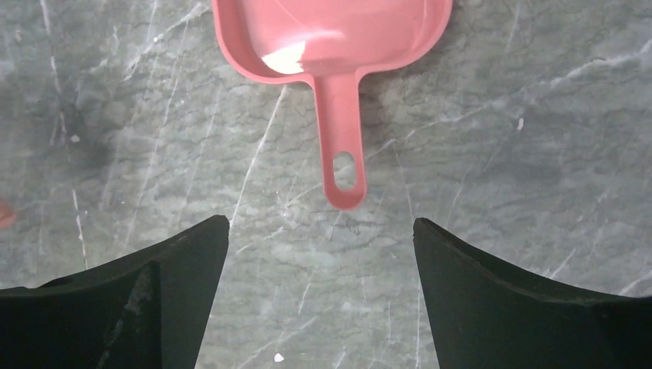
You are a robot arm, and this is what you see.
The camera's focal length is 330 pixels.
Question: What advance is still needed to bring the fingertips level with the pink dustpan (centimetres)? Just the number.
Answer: 13

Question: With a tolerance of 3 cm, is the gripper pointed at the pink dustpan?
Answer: Yes

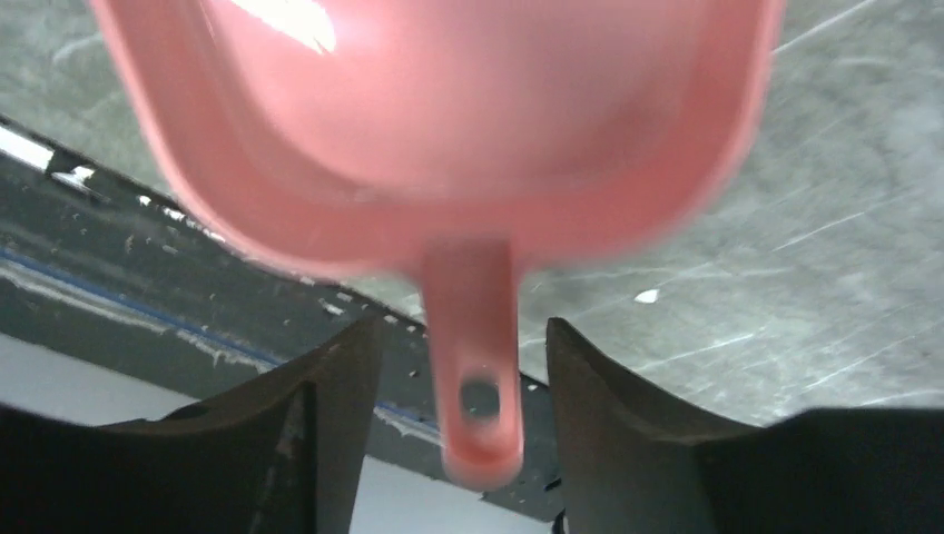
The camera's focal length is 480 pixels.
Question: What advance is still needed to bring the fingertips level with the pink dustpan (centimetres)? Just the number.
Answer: 4

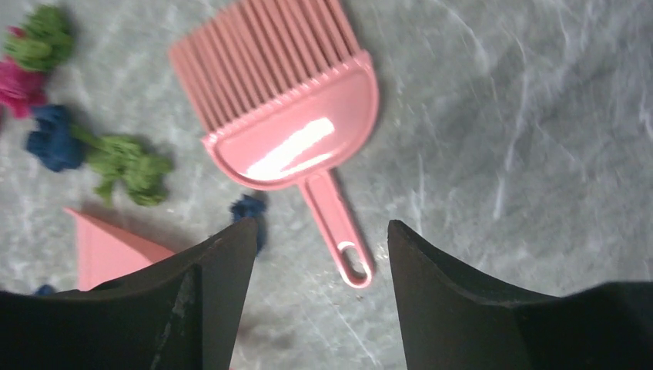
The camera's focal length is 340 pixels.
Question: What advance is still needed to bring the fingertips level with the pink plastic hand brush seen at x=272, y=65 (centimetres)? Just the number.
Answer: 11

